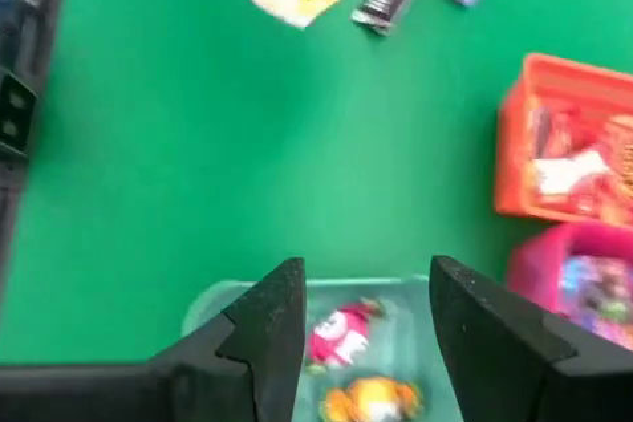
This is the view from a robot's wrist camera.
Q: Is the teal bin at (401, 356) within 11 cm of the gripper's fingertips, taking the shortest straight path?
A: no
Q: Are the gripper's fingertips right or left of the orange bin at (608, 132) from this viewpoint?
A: left
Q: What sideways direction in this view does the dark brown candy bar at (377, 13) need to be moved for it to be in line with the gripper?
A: left
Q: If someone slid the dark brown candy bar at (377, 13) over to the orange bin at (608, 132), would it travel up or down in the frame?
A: down
